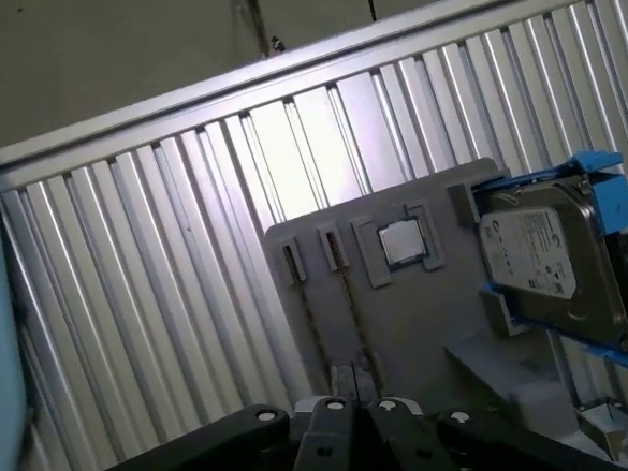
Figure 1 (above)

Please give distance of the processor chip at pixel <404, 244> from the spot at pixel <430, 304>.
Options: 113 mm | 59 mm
59 mm
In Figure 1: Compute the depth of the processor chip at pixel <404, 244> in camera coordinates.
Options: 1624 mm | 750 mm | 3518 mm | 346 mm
346 mm
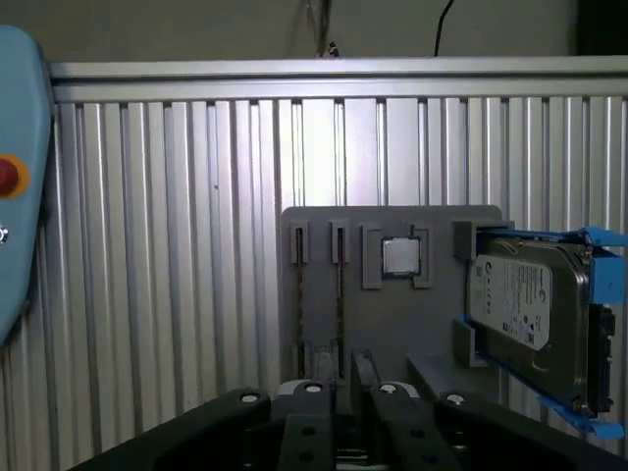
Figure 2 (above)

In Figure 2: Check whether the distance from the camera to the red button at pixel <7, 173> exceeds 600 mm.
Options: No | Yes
No
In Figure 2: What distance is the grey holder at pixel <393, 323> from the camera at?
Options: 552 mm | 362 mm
362 mm
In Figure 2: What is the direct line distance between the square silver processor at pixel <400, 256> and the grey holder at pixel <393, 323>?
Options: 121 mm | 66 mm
66 mm
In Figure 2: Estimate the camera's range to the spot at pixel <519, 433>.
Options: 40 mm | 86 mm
86 mm
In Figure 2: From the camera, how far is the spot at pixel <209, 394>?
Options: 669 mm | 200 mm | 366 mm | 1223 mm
366 mm
